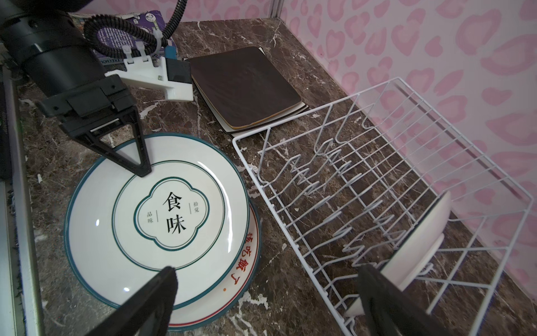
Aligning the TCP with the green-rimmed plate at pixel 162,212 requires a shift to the left.
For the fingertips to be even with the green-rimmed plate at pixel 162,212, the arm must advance 13.4 cm.
